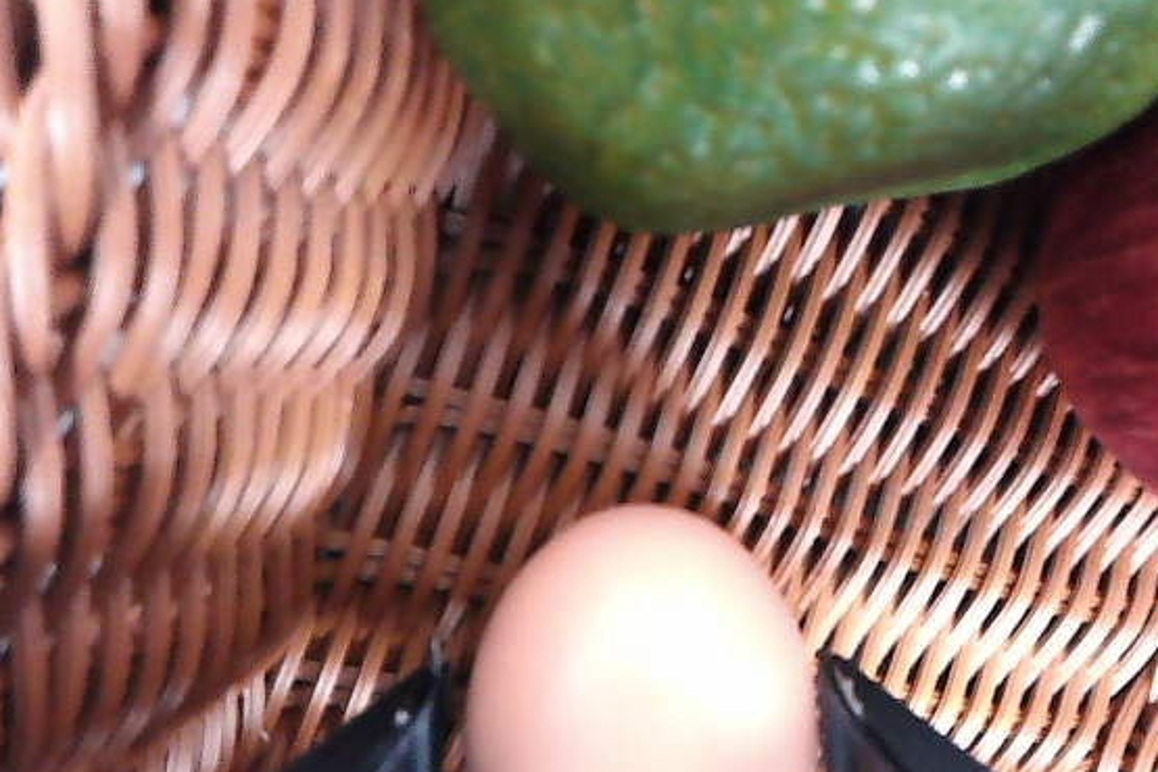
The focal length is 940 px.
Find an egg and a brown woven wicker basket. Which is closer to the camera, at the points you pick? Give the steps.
Egg: pixel (639, 735), depth ~ 10.3 cm
Brown woven wicker basket: pixel (639, 399), depth ~ 13.2 cm
Comparison: 10.3 < 13.2
Closer: egg
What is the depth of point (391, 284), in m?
0.116
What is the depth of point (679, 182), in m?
0.085
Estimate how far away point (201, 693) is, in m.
0.114
